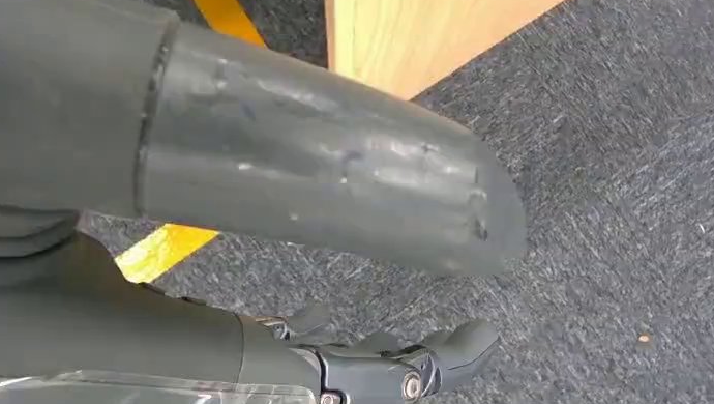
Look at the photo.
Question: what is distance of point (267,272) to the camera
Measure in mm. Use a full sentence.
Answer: From where the picture was taken, point (267,272) is about 679 mm away.

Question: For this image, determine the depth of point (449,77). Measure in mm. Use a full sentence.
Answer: Point (449,77) has a depth from the camera of 733 mm.

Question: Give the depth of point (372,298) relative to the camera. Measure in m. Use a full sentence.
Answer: The distance between the lens and point (372,298) is 0.684 m.

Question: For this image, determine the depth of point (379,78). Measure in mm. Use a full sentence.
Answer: Looking through the camera, point (379,78) is about 532 mm away.

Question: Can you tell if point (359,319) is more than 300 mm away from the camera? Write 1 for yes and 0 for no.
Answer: 1

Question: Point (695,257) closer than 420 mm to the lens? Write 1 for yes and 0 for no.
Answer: 0

